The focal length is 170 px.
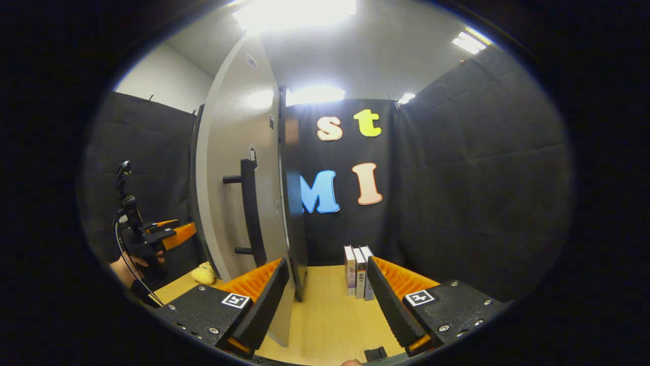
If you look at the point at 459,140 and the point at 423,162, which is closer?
the point at 459,140

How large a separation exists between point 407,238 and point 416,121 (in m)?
0.859

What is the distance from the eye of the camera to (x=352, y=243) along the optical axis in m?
0.998

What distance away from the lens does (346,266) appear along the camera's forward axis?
578 millimetres

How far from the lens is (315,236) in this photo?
1.008 metres

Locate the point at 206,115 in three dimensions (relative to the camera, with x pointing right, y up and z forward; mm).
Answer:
(-119, 80, 112)

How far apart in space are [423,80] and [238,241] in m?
2.987

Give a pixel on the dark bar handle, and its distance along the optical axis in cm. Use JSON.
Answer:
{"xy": [250, 208], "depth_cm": 16.2}

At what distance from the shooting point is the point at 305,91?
232.5 cm

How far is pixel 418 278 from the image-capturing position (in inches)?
3.36

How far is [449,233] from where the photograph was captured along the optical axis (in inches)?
23.37

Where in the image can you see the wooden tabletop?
(325, 315)

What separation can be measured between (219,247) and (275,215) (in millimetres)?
282

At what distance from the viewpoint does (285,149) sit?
1.545 ft

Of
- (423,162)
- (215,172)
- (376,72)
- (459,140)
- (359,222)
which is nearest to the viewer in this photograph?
(215,172)

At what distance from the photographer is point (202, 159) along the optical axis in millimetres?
118

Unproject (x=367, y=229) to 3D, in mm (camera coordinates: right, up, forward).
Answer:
(273, -314, 1000)

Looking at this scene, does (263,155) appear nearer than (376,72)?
Yes

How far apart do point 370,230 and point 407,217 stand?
0.260 meters
